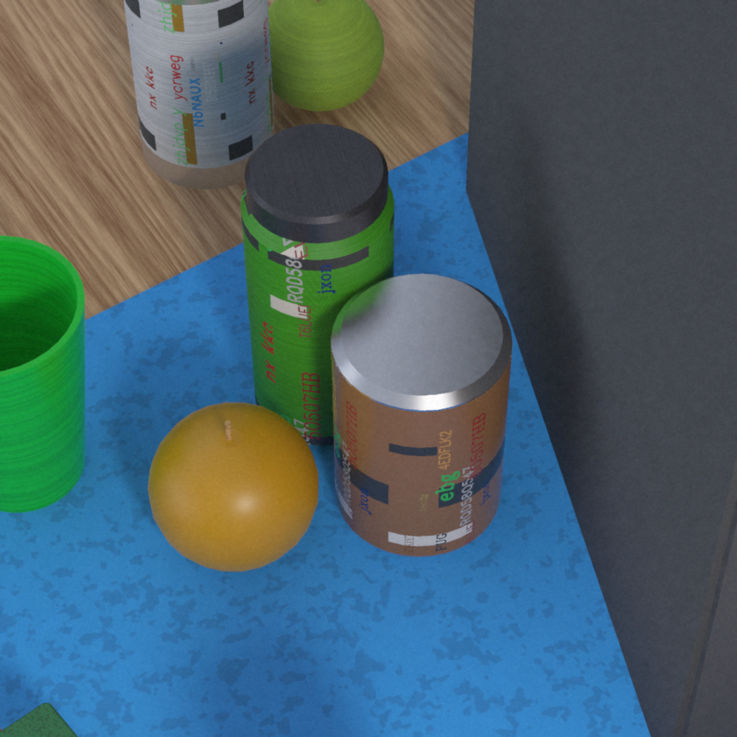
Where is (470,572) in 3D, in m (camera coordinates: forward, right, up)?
(0.858, 0.044, -0.089)

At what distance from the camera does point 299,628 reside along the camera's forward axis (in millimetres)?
840

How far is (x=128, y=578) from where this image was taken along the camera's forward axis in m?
0.857

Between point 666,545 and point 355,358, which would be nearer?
point 666,545

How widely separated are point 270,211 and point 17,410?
0.439ft

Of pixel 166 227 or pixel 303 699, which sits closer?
pixel 303 699

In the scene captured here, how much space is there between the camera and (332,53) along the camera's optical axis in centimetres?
100.5

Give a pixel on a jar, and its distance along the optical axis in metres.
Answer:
(310, 259), 0.802 metres

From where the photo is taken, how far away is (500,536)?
2.855ft

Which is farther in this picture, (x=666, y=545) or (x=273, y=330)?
(x=273, y=330)

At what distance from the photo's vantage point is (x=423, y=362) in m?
0.791

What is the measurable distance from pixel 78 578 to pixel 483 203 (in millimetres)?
276

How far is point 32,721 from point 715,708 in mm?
263

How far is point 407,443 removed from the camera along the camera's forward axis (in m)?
0.797

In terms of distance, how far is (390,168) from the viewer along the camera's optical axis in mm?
1023

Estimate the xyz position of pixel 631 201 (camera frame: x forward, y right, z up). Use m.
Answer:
(0.707, 0.094, 0.060)

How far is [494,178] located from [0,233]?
0.832 feet

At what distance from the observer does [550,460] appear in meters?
0.897
